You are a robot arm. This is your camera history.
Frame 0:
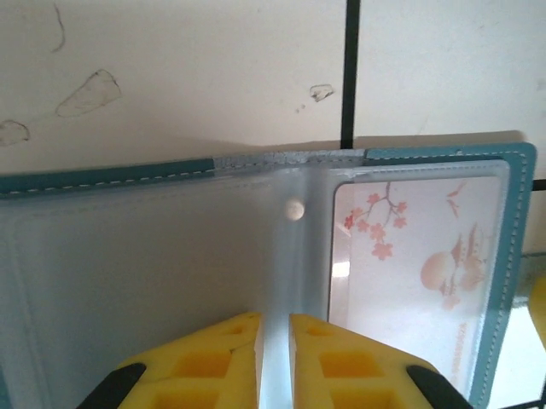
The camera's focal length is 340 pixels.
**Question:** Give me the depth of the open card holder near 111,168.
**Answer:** 8.4 centimetres

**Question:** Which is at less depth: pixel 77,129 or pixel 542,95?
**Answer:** pixel 77,129

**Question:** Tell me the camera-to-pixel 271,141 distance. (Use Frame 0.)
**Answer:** 9.1 centimetres

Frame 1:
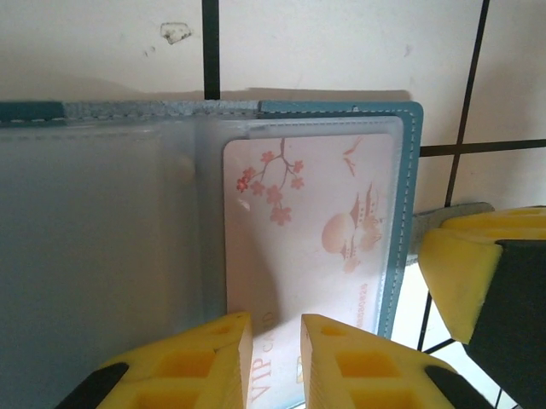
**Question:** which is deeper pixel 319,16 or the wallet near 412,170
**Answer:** the wallet near 412,170

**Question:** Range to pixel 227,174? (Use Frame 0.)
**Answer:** 9.0 centimetres

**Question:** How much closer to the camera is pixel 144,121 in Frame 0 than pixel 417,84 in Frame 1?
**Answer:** 2.9 centimetres

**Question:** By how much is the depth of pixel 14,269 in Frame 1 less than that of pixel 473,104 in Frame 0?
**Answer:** 3.0 centimetres

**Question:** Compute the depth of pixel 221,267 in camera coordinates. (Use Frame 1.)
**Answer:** 9.1 centimetres

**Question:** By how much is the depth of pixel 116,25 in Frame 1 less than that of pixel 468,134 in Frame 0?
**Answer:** 3.6 centimetres

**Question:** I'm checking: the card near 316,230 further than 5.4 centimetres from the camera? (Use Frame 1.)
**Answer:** yes

